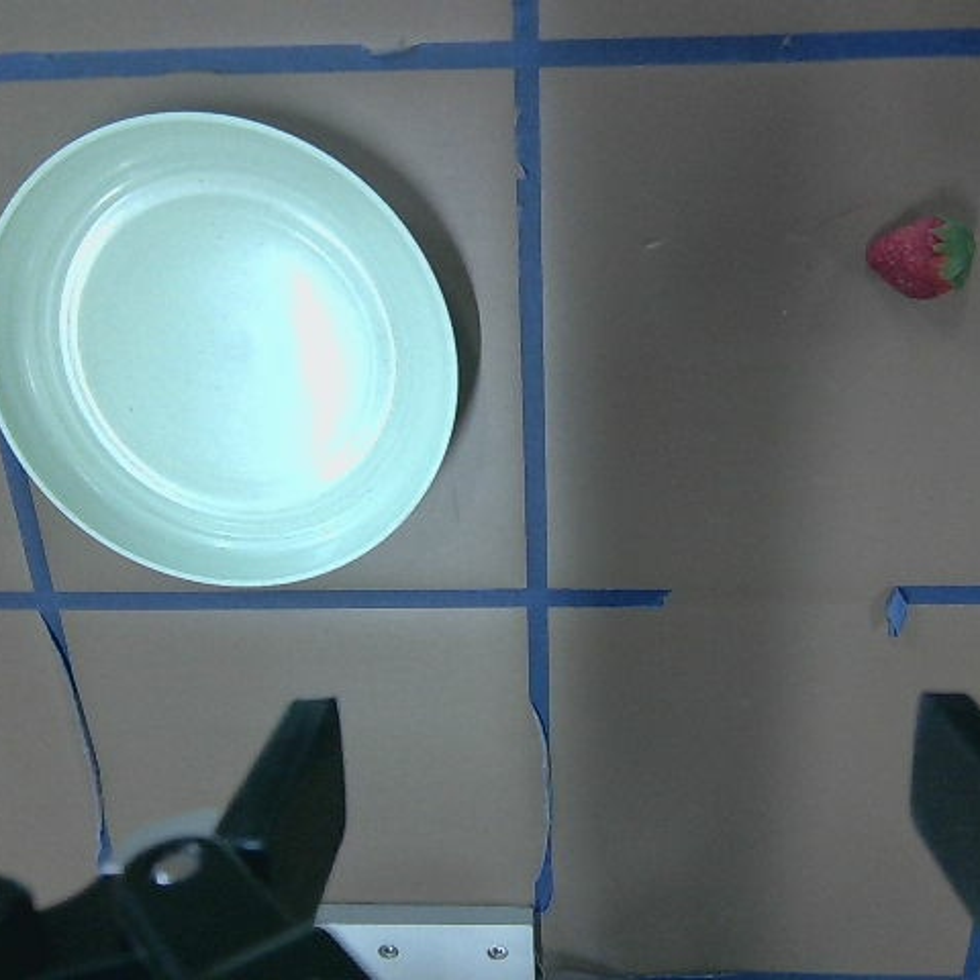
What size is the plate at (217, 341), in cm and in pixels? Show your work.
Physical size ≈ 19.7 cm
Edge pixels: (37, 170), (393, 527)
Size in the image = √((393 - 37)² + (527 - 170)²) = 504 px
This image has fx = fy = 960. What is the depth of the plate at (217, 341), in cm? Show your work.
Depth = focal length × physical size / size in the image = 960 × 19.7 / 504 = 37.5 cm
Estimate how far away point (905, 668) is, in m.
0.47
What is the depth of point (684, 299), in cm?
40.2
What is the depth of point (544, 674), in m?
0.47
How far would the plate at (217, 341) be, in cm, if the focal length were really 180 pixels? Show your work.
Depth = focal length × physical size / size in the image = 180 × 19.7 / 504 = 7.0 cm
